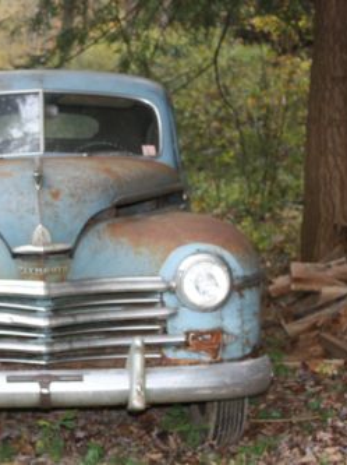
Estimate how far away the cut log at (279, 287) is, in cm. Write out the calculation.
Opposite edges: (267, 287), (290, 287)
Actual size ≈ 16.5 cm
Apparent size = 290 − 267 = 23 px
Focal length ≈ 950 px
Distance = focal length × actual size ÷ apparent size = 950 × 16.5 ÷ 23 = 681.5 cm
